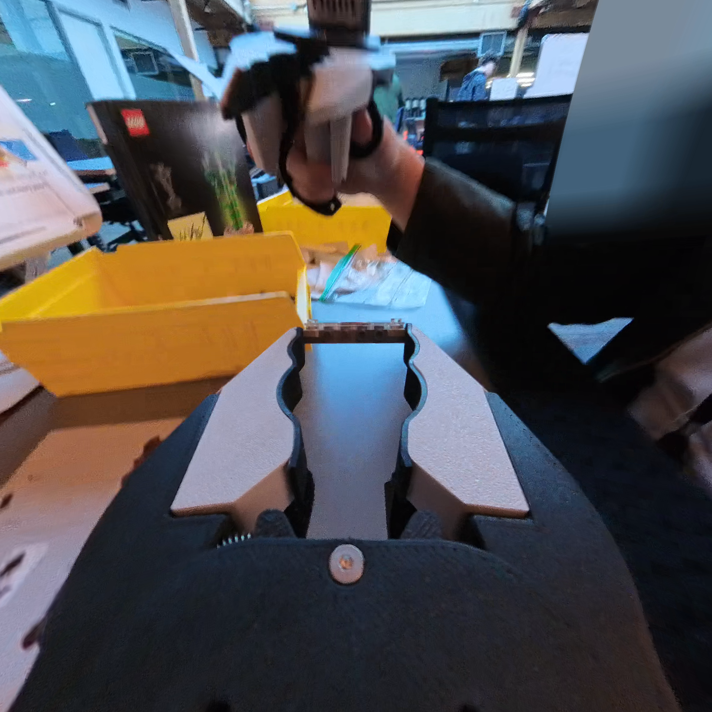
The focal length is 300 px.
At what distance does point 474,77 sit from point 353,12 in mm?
4834

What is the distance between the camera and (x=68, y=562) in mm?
197

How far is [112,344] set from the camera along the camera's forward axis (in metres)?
0.292

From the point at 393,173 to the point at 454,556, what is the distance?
0.295 meters

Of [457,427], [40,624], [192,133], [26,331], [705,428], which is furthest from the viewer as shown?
[192,133]

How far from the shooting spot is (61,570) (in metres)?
0.193

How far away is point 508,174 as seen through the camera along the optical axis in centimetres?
101.8

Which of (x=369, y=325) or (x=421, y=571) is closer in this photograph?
(x=421, y=571)

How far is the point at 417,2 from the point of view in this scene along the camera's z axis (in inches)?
193.45

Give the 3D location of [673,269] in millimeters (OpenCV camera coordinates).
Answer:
(297, -81, 279)

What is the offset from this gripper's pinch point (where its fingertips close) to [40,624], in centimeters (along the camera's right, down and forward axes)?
(-18.0, 16.8, 1.8)

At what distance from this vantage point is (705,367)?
25.9 centimetres

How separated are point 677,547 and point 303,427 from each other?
26.5 centimetres

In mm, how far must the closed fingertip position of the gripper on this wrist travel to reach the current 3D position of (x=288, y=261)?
357

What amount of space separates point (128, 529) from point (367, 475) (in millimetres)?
201

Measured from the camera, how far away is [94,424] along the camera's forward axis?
29.3cm

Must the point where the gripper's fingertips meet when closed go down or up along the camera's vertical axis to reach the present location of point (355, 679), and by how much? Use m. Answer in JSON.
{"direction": "down", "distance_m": 0.057}

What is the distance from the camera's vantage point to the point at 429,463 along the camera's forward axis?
0.233 feet

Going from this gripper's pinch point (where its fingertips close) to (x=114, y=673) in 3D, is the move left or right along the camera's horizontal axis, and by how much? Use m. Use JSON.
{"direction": "left", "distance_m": 0.032}

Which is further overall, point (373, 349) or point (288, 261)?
point (288, 261)

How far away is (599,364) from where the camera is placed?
1.137 feet

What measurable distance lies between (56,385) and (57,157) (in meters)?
0.312

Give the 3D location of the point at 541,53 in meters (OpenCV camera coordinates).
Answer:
(1.670, -2.727, 2.693)

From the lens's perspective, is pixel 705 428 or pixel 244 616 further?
pixel 705 428

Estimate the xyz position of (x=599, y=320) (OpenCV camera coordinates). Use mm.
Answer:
(272, -40, 333)

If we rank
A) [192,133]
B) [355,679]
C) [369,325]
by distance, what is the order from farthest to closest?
[192,133], [369,325], [355,679]

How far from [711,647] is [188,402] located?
396mm
